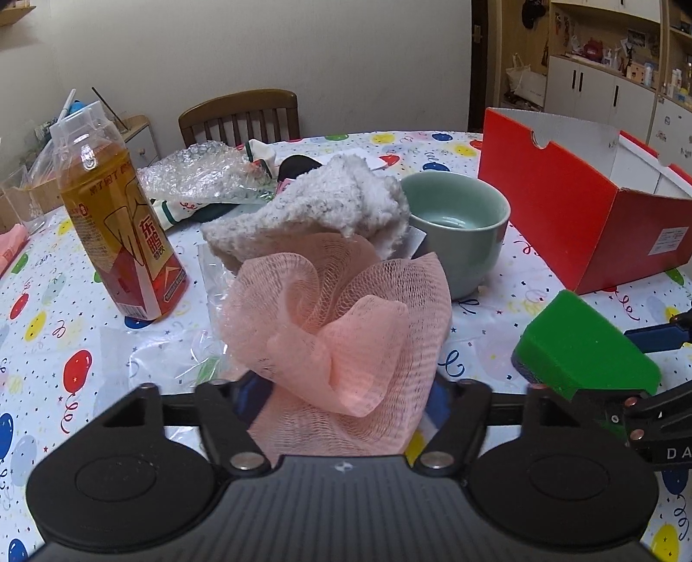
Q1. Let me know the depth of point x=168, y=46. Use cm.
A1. 78.4 centimetres

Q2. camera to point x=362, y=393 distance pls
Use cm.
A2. 12.0 centimetres

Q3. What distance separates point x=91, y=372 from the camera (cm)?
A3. 21.2 centimetres

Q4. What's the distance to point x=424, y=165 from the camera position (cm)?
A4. 43.6 centimetres

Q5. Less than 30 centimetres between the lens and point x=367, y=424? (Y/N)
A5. Y

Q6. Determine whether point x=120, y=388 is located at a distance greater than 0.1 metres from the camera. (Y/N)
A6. Y

